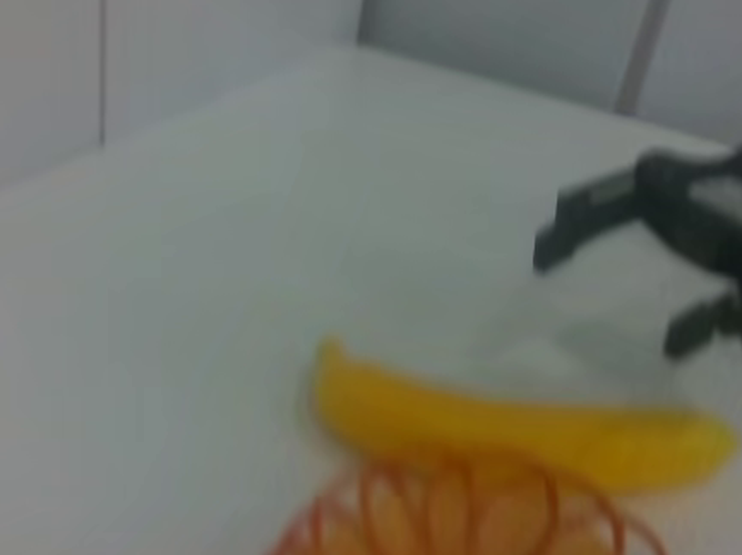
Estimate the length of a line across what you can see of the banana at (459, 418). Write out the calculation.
Real span ≈ 17.4 cm
Opposite edges: (313, 389), (716, 470)
Apparent span = √((716 - 313)² + (470 - 389)²) = 411 px
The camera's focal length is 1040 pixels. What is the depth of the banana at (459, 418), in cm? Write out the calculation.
Depth = focal length × real span / apparent span = 1040 × 17.4 / 411 = 44.0 cm
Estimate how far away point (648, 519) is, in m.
0.431
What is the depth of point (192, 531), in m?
0.396
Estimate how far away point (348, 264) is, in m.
0.592
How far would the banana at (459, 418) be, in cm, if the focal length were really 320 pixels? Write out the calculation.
Depth = focal length × real span / apparent span = 320 × 17.4 / 411 = 13.5 cm
